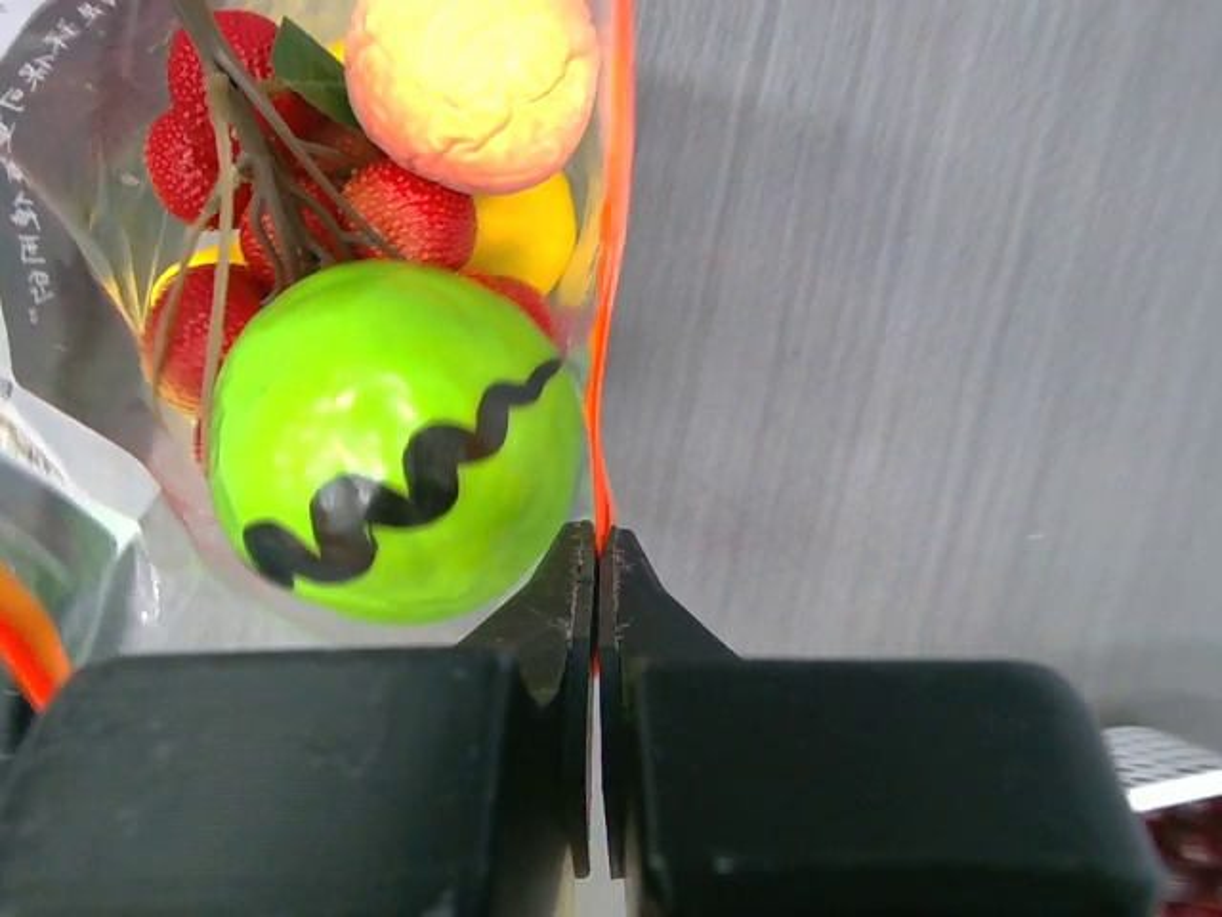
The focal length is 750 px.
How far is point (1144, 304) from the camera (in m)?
0.385
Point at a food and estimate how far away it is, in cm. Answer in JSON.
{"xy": [396, 478], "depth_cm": 14.0}
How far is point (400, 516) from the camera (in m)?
0.142
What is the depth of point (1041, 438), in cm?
38.8
